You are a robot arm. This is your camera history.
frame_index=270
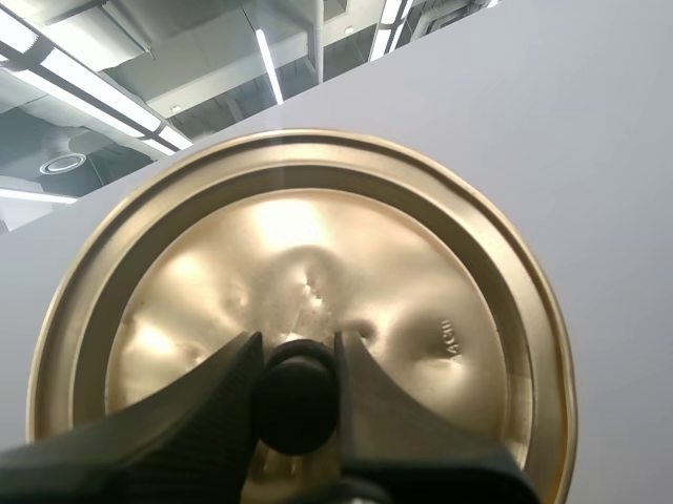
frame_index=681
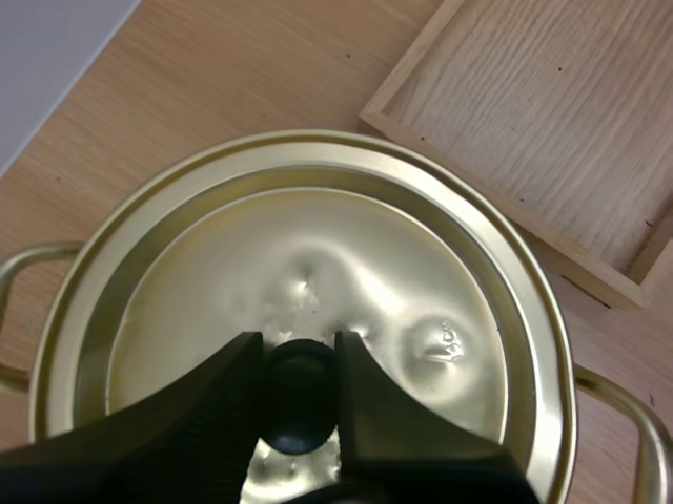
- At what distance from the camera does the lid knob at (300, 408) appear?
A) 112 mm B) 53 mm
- A) 112 mm
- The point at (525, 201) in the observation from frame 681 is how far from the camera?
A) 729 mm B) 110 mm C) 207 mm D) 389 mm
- C) 207 mm
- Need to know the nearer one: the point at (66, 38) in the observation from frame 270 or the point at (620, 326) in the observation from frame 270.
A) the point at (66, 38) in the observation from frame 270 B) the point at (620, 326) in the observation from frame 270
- B) the point at (620, 326) in the observation from frame 270
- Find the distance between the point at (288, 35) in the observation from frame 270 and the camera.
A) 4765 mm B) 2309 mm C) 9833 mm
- B) 2309 mm
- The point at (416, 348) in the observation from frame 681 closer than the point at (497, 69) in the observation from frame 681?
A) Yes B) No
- A) Yes
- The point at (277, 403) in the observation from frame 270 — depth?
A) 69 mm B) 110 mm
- B) 110 mm
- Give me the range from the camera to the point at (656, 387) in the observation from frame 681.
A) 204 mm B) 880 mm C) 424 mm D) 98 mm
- A) 204 mm
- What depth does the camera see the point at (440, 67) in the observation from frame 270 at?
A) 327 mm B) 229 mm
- A) 327 mm
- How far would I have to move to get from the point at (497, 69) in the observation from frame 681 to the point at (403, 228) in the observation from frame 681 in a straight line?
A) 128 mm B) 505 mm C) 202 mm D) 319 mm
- A) 128 mm
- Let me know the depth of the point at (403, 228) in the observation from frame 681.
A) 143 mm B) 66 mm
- A) 143 mm
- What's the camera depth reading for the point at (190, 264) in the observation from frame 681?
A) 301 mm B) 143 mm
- B) 143 mm
